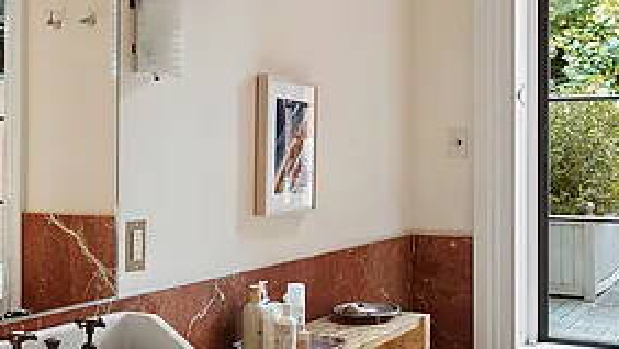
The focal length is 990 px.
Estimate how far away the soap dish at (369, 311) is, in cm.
292.8
